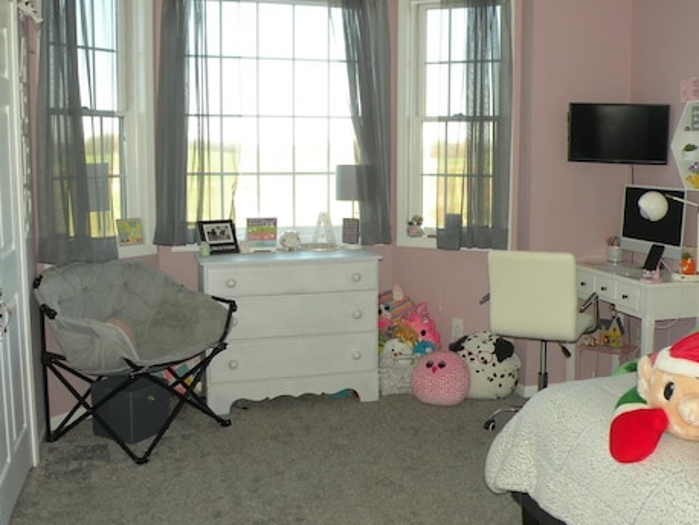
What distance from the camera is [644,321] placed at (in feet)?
13.1

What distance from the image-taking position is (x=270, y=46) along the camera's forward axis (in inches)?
194

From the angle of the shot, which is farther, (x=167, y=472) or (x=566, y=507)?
(x=167, y=472)

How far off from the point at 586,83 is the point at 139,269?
2798mm

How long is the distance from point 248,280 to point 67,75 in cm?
140

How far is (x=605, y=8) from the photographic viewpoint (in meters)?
4.64

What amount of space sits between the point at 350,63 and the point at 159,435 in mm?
2403

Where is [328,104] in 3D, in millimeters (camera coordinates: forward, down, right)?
(5061, -1006, -130)

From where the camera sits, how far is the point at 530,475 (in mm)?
2753

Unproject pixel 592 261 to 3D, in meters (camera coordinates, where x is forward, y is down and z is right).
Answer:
(4.76, 0.00, 1.48)

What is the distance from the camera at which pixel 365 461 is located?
3.79 metres

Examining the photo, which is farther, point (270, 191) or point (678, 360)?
point (270, 191)

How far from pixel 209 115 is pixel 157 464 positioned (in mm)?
2011

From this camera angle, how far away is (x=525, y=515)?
292 cm

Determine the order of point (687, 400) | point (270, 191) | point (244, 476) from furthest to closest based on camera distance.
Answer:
point (270, 191) > point (244, 476) > point (687, 400)

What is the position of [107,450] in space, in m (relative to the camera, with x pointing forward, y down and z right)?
(3.95, 0.91, -1.17)

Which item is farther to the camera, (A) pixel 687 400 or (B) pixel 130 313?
(B) pixel 130 313

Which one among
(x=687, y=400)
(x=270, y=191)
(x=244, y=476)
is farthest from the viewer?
(x=270, y=191)

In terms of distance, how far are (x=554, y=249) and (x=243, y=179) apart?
1959mm

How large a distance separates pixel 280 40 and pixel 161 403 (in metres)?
2.30

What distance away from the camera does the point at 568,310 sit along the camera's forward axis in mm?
3955

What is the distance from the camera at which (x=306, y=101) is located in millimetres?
5026

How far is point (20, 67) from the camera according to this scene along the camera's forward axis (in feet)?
12.3
